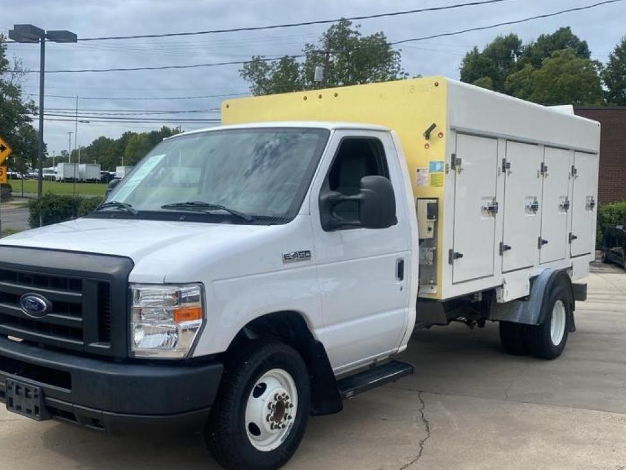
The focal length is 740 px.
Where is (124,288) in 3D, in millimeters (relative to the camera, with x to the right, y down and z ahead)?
(-1000, 282, 3880)

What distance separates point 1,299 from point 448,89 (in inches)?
141

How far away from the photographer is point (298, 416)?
187 inches

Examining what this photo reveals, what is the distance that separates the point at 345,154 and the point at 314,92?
1.46 meters

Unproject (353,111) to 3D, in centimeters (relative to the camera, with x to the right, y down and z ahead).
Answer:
(33, -103, 621)

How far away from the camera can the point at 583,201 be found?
9052 millimetres

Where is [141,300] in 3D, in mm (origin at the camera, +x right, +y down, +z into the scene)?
(-905, 346, 3866)

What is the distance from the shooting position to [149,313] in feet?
12.7

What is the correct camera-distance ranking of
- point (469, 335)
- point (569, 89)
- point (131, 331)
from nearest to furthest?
point (131, 331), point (469, 335), point (569, 89)

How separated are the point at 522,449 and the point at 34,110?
4859 centimetres

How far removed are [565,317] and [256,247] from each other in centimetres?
526

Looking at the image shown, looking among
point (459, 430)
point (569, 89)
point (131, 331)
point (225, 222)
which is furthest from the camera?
point (569, 89)

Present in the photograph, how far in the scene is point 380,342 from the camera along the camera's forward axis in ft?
18.0

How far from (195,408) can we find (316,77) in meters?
20.1

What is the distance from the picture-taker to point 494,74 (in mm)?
63132

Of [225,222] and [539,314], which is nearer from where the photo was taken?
[225,222]

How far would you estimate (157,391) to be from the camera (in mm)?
3824

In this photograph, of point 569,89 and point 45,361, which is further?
point 569,89

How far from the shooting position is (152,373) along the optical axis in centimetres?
384

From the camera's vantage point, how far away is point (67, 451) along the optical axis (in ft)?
16.2

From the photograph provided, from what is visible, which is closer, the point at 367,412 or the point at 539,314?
the point at 367,412

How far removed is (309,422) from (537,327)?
324cm

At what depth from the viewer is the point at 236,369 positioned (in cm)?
425
